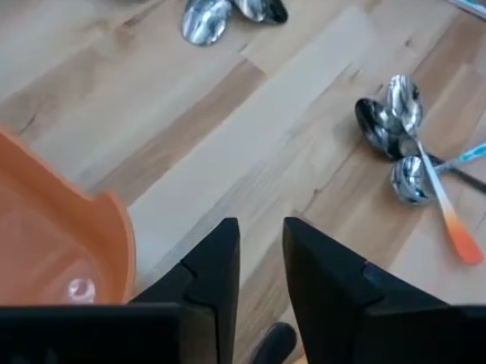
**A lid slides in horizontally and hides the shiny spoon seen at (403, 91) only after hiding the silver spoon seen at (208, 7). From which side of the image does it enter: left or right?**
left

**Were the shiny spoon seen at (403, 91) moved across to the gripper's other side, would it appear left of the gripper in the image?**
yes

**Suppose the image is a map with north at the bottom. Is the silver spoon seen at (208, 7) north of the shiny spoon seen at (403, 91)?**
no

